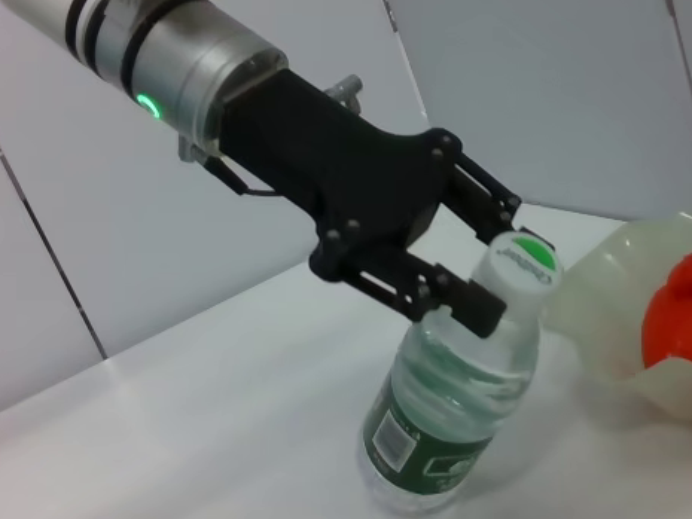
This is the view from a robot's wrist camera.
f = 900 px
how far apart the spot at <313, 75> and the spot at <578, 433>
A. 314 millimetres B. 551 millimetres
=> B
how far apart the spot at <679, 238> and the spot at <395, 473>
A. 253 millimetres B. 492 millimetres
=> A
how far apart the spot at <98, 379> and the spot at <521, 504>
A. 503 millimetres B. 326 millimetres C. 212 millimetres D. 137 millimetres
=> A
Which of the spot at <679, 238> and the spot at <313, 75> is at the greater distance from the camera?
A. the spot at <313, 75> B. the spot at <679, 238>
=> A
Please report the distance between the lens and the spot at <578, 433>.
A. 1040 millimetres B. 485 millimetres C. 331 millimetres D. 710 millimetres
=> B
